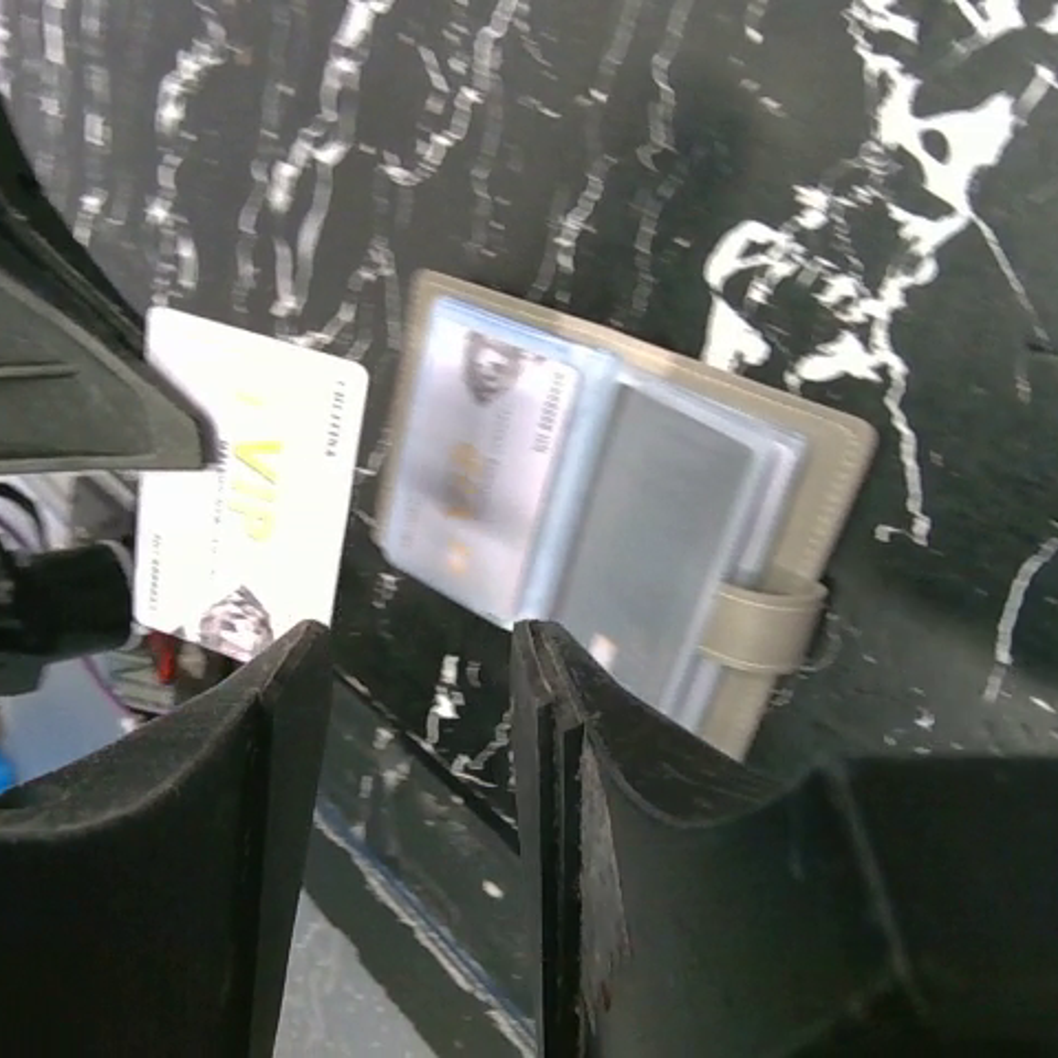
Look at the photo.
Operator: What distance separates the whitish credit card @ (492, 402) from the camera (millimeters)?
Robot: 271 mm
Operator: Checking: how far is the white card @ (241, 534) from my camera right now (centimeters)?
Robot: 20.9 cm
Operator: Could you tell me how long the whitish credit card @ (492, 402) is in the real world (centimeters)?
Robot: 9.1 cm
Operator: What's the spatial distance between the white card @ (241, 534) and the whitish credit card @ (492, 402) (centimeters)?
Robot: 9.7 cm
